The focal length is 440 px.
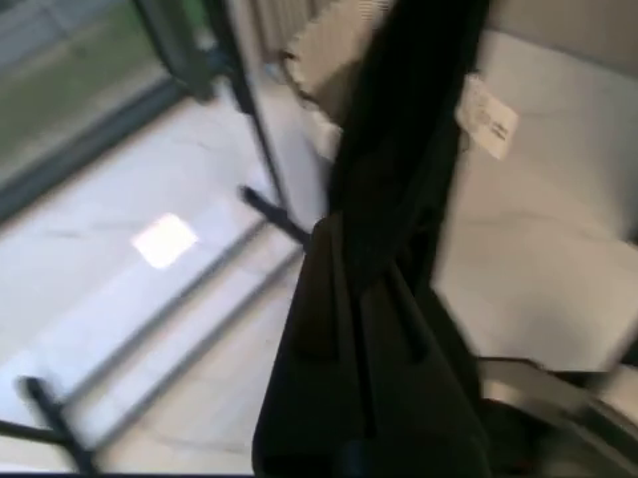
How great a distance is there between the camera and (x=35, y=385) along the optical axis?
3.216ft

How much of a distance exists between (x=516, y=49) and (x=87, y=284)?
154.5 cm

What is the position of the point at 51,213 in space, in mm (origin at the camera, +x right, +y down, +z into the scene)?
(-819, -79, 1290)

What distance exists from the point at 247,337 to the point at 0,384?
61.7 cm

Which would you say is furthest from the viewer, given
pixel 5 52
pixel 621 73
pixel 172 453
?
pixel 621 73

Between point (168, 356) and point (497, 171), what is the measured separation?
999 millimetres

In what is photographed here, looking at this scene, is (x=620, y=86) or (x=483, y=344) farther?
(x=620, y=86)

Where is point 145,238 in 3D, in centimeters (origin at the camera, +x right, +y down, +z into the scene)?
(-49.2, -0.1, 121.0)

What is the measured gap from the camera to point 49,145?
4.366ft

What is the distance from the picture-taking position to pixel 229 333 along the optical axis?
1.038m

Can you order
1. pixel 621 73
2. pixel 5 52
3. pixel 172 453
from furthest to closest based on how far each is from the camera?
pixel 621 73
pixel 5 52
pixel 172 453

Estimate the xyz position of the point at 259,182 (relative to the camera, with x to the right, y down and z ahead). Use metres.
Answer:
(-0.177, -0.166, 1.283)

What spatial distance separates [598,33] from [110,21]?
4.910 feet

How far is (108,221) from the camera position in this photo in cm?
125.7

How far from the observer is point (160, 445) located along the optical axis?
916mm

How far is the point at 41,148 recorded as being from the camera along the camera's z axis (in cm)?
131.4

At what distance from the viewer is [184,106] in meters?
1.488

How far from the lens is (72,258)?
1198 millimetres

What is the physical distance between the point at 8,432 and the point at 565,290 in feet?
3.906

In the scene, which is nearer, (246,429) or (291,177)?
(246,429)

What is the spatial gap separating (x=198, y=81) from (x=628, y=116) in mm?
1313

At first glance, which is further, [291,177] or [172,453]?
[291,177]

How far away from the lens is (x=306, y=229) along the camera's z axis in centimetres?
114.0
